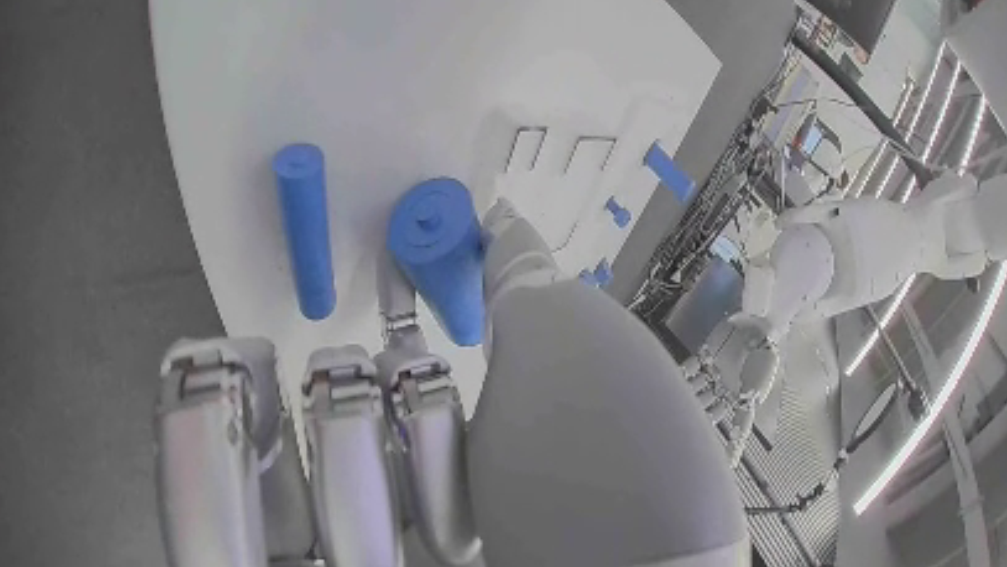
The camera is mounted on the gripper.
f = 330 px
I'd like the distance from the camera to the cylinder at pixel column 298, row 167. 7.7cm.
